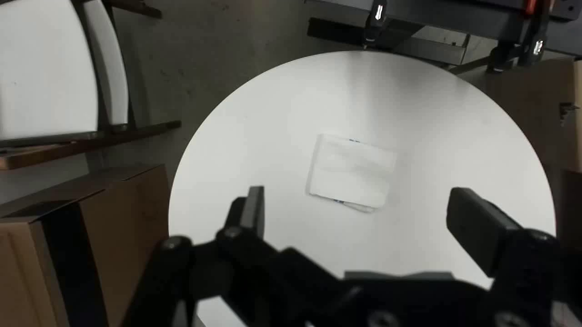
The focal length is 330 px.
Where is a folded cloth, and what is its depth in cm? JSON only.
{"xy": [352, 172], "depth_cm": 74.0}
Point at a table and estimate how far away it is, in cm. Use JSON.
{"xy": [255, 136], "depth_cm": 77.0}
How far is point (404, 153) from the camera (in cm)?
72.3
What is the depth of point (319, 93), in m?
0.727
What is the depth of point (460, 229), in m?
0.149
